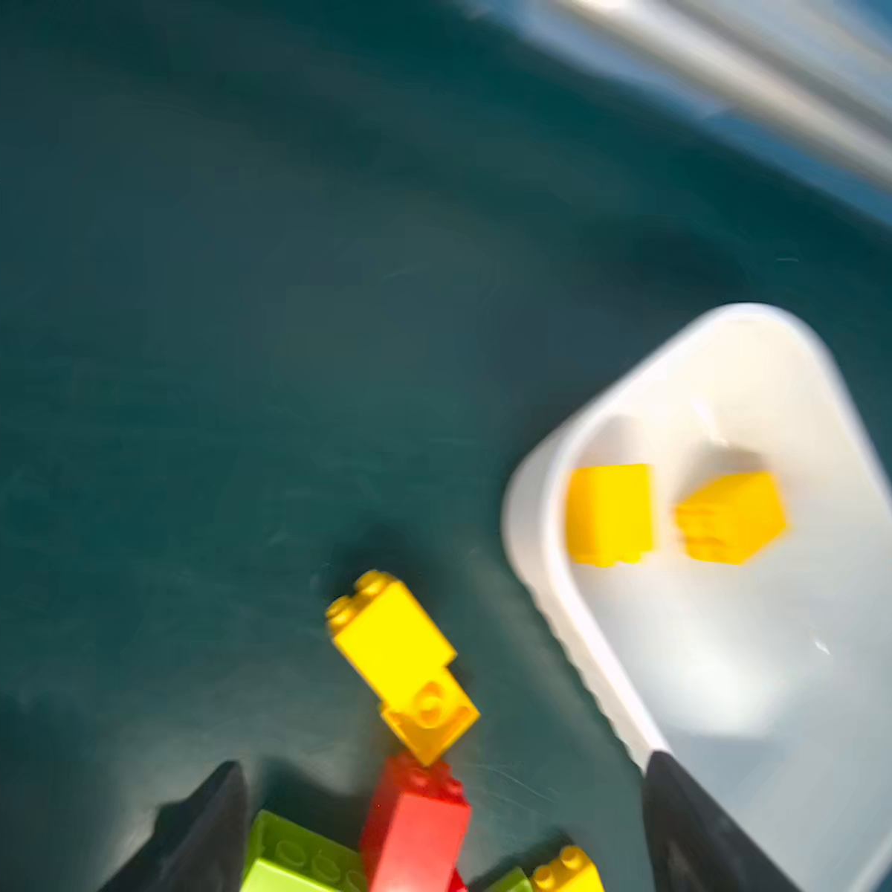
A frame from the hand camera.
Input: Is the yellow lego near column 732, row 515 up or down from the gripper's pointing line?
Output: Down.
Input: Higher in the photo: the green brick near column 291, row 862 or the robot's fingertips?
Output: The robot's fingertips.
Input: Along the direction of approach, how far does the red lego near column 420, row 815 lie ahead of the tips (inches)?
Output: 2.3 inches.
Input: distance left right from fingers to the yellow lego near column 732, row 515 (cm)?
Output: Right by 14.0 centimeters.
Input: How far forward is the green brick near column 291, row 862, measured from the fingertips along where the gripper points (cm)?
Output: 5.2 centimeters.
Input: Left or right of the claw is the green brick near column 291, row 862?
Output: Left.
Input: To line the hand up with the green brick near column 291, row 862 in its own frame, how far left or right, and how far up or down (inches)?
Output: Left by 2.3 inches, then down by 5.0 inches.
